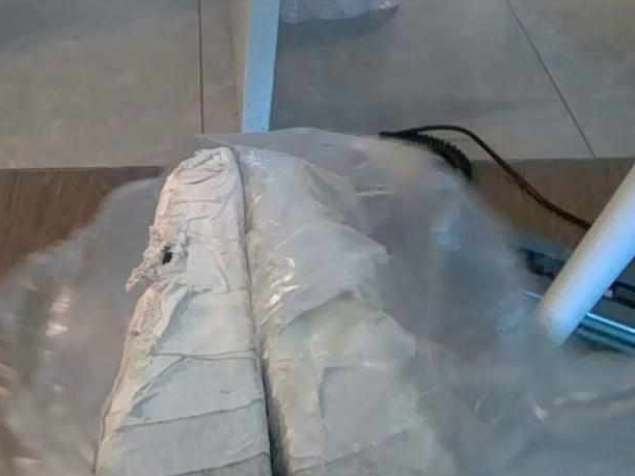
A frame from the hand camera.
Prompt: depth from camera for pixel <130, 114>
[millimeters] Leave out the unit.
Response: 1066

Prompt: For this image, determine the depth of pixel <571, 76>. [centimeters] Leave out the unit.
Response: 126.5

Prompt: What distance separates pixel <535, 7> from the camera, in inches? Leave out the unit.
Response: 54.8

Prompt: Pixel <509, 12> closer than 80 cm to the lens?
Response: no

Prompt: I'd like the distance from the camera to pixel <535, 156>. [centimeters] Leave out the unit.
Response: 112.8

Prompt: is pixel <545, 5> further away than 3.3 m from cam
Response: no

